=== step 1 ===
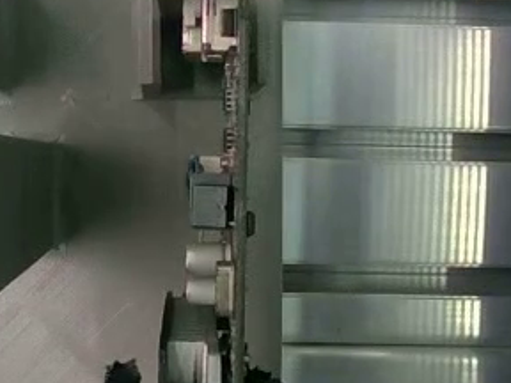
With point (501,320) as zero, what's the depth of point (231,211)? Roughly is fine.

About -8 centimetres.

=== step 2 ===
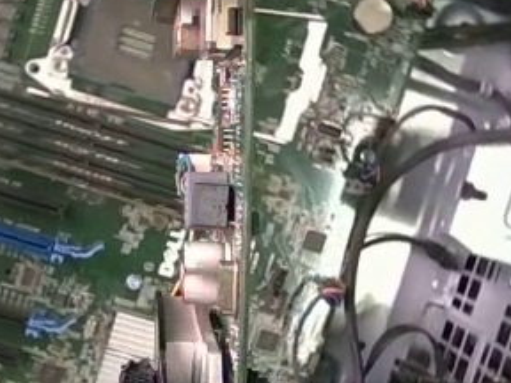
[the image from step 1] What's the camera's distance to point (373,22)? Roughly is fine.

About 21 centimetres.

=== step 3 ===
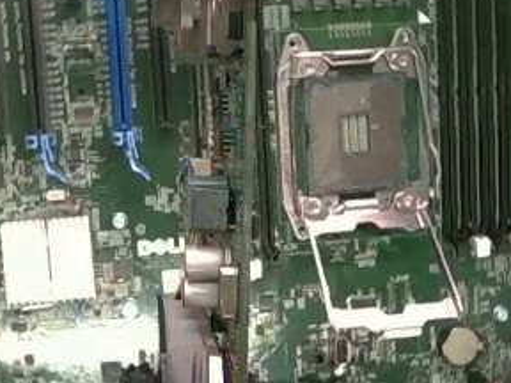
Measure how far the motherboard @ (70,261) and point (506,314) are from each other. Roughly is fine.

About 23 centimetres.

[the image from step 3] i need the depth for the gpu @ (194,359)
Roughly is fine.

About 13 centimetres.

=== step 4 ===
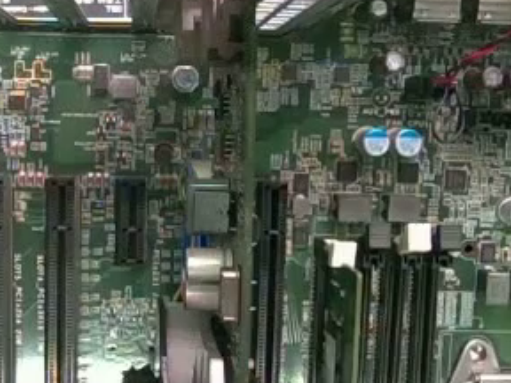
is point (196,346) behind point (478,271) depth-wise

No.

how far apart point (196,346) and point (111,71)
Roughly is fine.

About 10 centimetres.

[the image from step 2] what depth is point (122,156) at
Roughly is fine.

About 36 centimetres.

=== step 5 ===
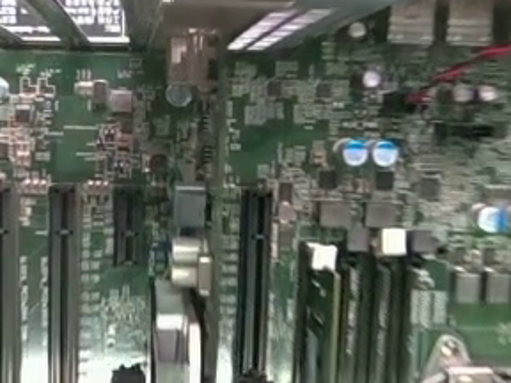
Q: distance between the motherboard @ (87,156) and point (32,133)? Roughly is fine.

About 2 centimetres.

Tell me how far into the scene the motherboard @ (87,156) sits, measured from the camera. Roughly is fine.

About 22 centimetres.

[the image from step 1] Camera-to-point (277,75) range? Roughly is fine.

About 20 centimetres.

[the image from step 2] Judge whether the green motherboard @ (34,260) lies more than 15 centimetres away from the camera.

Yes.

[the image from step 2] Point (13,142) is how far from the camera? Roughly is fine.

About 35 centimetres.

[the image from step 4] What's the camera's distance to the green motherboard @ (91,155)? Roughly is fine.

About 20 centimetres.

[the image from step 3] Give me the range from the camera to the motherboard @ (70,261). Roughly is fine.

About 34 centimetres.

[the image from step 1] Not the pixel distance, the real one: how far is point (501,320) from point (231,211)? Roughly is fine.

About 12 centimetres.

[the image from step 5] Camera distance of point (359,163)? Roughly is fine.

About 23 centimetres.

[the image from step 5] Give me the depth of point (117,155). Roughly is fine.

About 22 centimetres.

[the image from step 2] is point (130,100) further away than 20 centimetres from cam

Yes.

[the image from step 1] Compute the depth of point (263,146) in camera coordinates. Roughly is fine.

About 20 centimetres.

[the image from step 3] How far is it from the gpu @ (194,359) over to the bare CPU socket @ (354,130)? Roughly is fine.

About 24 centimetres.

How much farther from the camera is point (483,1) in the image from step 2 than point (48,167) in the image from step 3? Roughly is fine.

8 centimetres.

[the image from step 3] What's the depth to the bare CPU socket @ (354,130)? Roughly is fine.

About 36 centimetres.

